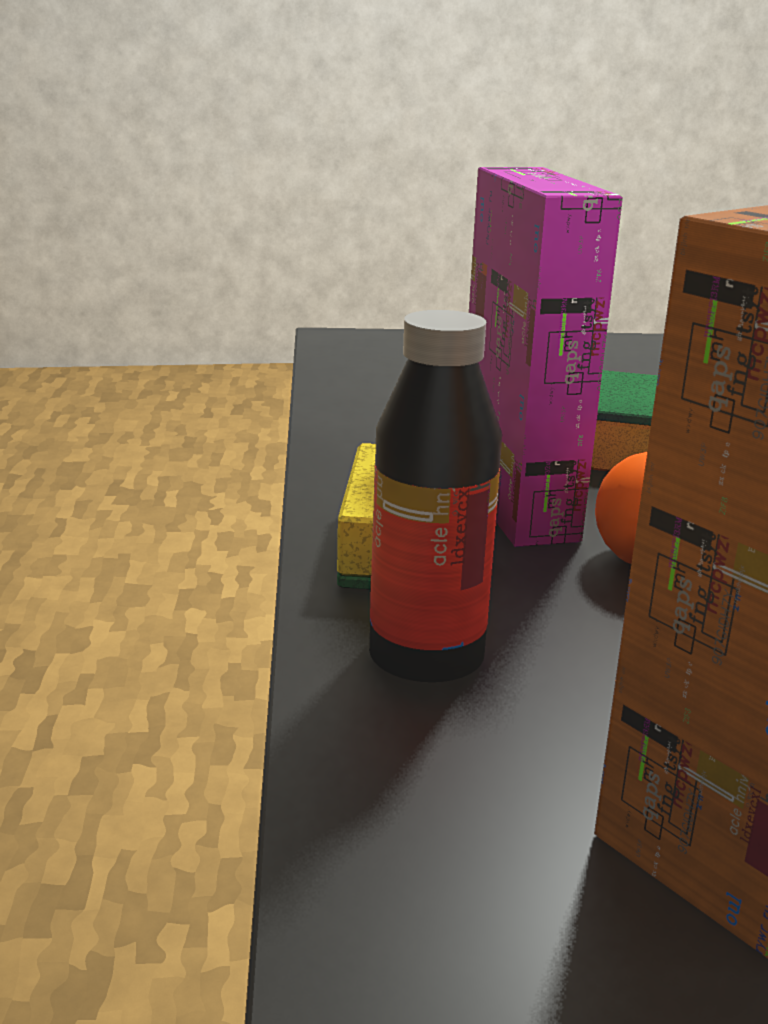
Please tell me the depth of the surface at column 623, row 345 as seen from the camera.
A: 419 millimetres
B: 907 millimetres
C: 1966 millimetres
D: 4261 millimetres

B: 907 millimetres

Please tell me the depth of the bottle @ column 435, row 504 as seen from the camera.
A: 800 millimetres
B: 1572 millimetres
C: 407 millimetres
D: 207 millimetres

C: 407 millimetres

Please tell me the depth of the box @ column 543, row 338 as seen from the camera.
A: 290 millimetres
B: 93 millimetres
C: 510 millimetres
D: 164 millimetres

C: 510 millimetres

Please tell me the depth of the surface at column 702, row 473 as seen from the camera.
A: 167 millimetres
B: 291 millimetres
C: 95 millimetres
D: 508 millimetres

B: 291 millimetres

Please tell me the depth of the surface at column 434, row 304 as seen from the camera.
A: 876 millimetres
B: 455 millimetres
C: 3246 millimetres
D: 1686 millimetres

C: 3246 millimetres

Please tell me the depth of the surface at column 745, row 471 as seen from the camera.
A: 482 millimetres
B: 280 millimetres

B: 280 millimetres

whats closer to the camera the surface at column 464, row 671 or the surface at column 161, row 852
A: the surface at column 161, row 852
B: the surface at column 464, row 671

B: the surface at column 464, row 671

